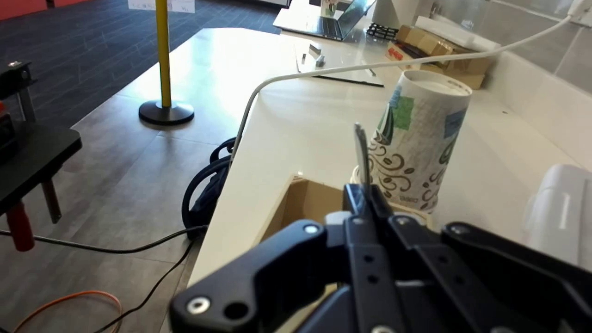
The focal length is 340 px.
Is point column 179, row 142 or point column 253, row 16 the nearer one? point column 179, row 142
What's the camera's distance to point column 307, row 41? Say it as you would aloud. one hundred one centimetres
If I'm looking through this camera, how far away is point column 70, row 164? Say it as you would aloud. one hundred sixty-three centimetres
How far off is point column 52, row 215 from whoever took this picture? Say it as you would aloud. fifty-two centimetres
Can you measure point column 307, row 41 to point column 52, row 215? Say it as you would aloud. seventy-seven centimetres
